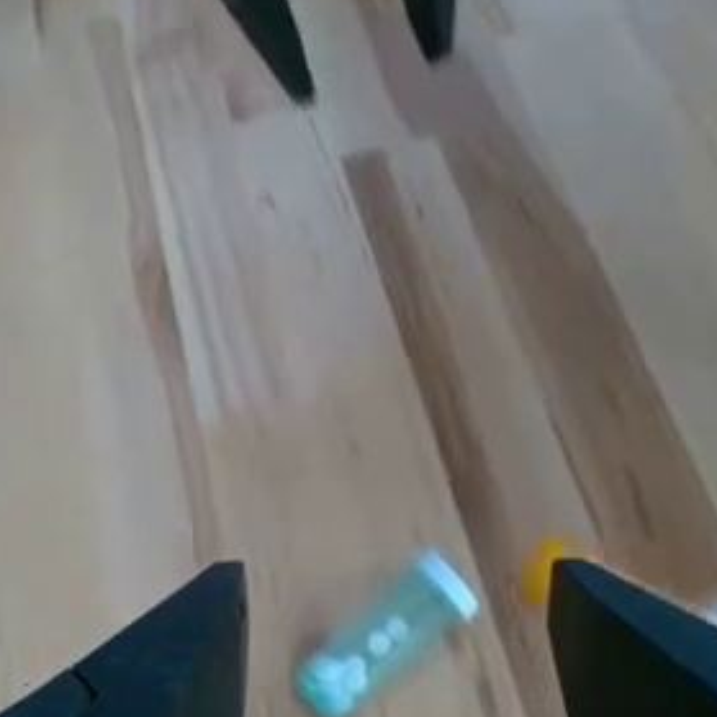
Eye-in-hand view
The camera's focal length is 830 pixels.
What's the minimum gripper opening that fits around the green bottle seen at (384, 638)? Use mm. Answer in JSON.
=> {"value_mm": 23}
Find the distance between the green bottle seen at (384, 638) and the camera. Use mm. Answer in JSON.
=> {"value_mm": 282}
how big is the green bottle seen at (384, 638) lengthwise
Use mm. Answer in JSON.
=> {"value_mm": 66}
